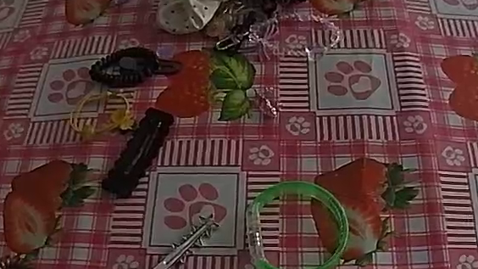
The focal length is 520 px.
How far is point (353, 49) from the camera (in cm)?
45.6
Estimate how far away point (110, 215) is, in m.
0.394
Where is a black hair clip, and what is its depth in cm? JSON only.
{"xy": [120, 68], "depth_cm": 44.9}
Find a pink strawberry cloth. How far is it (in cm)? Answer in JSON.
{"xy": [450, 118], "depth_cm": 42.2}
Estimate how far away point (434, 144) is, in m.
0.410
